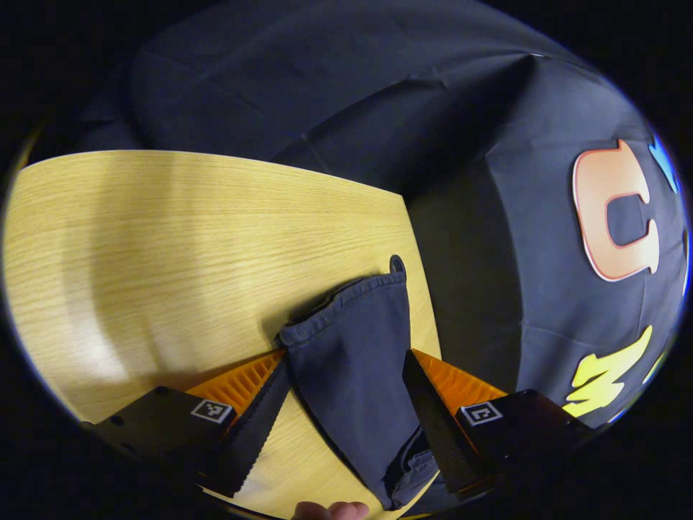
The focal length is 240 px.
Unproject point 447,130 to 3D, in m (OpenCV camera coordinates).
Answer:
(0.184, -0.275, 0.336)

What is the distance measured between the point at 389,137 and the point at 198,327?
470 mm

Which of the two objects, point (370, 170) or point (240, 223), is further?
point (370, 170)

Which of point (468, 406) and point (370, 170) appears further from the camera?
point (370, 170)

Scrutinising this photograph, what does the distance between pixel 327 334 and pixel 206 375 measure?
9.6 cm

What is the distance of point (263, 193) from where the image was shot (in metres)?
0.17

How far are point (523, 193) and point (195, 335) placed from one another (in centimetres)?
44.6

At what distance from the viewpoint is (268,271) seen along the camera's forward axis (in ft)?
0.53

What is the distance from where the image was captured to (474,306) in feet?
1.19

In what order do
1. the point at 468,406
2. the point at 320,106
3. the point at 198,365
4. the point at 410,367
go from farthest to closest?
1. the point at 320,106
2. the point at 410,367
3. the point at 198,365
4. the point at 468,406

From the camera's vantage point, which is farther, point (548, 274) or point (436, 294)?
point (436, 294)

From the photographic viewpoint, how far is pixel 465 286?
0.37m

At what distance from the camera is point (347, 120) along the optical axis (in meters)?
0.40

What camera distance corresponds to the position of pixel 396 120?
37.9cm

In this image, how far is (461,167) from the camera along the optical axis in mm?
334

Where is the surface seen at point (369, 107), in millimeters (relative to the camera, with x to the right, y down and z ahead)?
(43, -351, 370)

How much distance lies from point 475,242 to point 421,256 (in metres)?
0.11

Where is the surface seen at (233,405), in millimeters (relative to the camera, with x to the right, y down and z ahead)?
(-51, 73, 74)

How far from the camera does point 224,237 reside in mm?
136

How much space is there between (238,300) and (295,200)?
11.0 centimetres

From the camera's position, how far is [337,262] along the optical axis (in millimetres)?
226

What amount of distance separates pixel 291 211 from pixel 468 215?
0.978 ft

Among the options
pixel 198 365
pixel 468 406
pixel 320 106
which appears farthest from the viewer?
pixel 320 106
